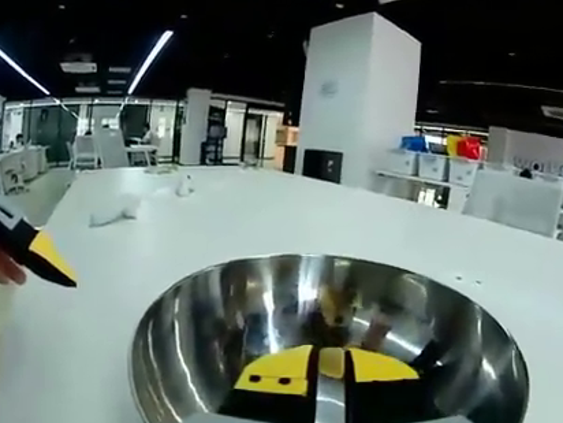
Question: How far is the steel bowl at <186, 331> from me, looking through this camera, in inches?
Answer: roughly 6.1 in

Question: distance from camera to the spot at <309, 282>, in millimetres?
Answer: roughly 208 mm

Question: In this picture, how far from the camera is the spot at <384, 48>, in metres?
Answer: roughly 2.621 m

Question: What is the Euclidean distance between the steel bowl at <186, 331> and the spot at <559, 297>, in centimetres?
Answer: roughly 52.5 cm

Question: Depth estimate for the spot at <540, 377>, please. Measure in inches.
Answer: roughly 6.1 in

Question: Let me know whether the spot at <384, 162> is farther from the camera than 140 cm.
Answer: yes

